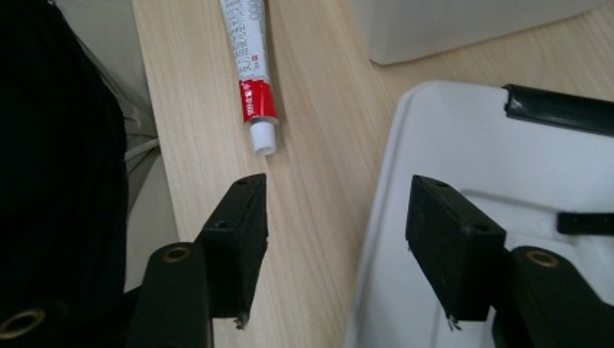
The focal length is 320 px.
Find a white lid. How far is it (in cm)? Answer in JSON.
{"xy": [262, 128], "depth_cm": 18.9}
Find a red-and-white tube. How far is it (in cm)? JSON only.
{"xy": [258, 105], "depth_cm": 18.9}
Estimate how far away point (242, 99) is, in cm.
19.4
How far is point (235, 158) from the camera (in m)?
0.20
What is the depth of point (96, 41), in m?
0.33
